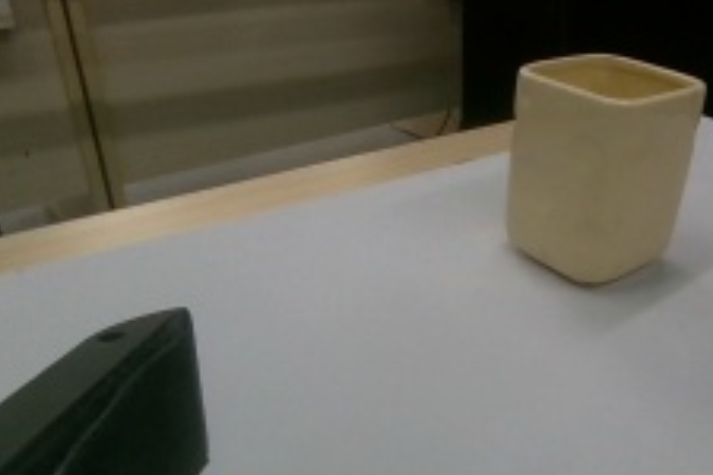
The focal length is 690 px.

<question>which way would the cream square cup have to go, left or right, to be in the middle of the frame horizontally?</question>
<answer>Left.</answer>
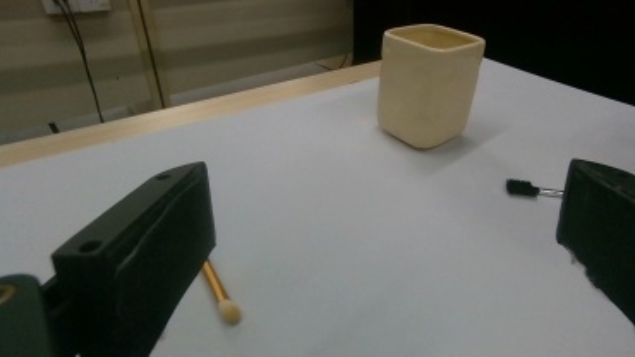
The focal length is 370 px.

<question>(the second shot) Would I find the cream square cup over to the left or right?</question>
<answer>Right.</answer>
